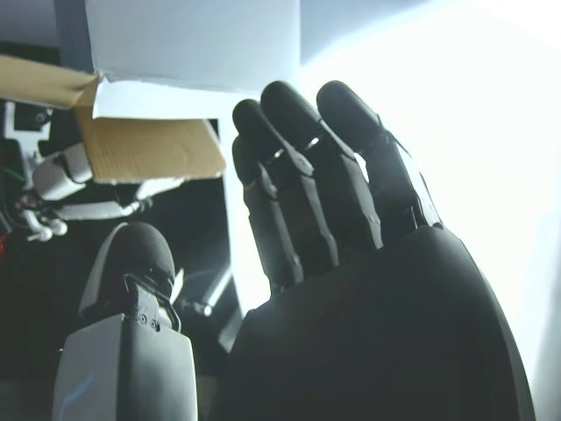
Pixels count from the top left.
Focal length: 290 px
Pixel (247, 258) lies at roughly 24.1 inches from the camera.
The range from the camera to pixel (98, 68) is 5.7 inches.
